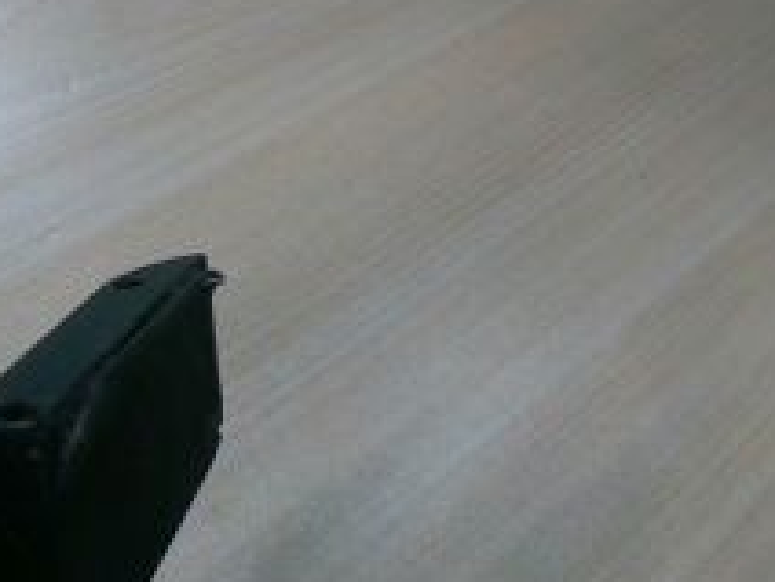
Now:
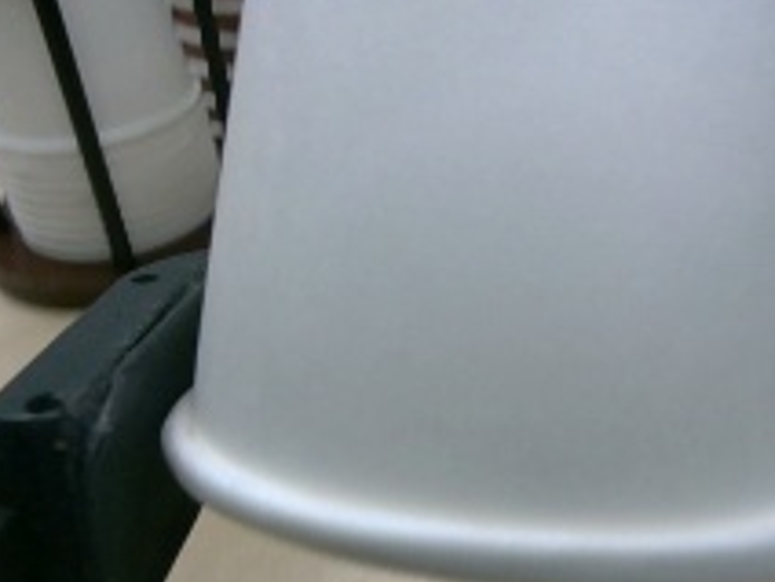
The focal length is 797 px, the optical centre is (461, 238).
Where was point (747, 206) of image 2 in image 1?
out of view
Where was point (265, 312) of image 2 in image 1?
out of view
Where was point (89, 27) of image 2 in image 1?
out of view
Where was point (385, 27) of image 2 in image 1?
out of view
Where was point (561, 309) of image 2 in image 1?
out of view
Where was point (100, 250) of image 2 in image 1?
out of view
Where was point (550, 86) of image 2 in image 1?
out of view
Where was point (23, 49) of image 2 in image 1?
out of view
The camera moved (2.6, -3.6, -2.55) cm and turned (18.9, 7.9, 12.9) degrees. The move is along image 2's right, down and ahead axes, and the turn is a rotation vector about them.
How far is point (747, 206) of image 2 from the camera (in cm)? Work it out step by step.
In image 1: out of view, so can't triangulate
Depth by eye ≈ 6.0 cm
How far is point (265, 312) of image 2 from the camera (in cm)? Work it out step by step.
In image 1: out of view, so can't triangulate
Depth by eye ≈ 6.7 cm
